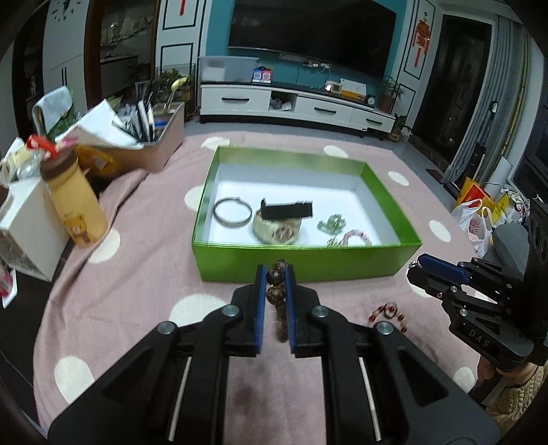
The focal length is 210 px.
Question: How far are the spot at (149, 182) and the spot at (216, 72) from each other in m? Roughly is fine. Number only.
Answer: 1.56

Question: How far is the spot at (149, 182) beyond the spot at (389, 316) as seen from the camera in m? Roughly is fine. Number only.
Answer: 0.12

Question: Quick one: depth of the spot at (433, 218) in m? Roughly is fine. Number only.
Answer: 0.40

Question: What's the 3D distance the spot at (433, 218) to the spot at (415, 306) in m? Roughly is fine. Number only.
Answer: 0.28

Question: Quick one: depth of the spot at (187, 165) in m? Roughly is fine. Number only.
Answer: 0.40

